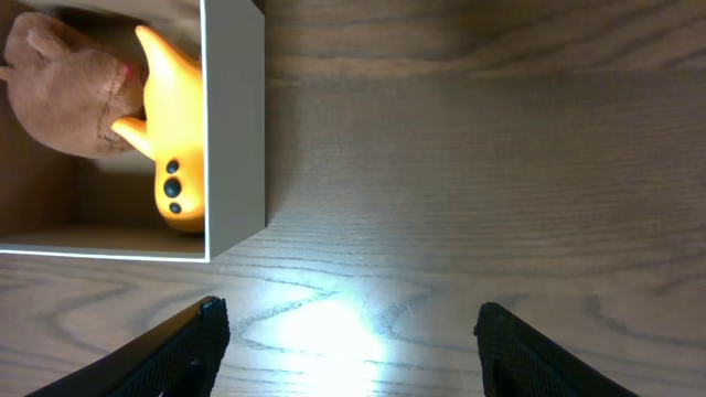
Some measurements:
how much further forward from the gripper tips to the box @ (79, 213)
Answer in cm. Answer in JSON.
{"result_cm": 22}

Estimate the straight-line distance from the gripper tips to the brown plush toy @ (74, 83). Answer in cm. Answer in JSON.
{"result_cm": 26}

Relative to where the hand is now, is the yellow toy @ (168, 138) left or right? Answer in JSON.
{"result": "left"}

